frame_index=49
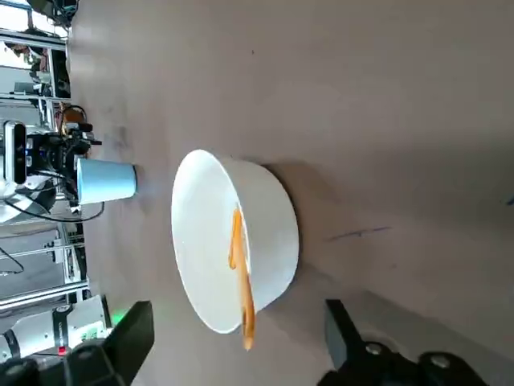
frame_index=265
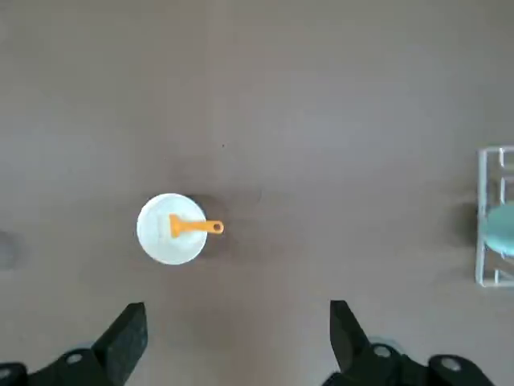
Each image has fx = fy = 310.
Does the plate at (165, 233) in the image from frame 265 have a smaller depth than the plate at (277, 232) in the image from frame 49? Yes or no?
No.
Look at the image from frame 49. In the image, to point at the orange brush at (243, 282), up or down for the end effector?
up
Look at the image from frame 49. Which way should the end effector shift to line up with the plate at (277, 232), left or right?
right
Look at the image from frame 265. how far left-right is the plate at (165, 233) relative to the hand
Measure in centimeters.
left by 15.8
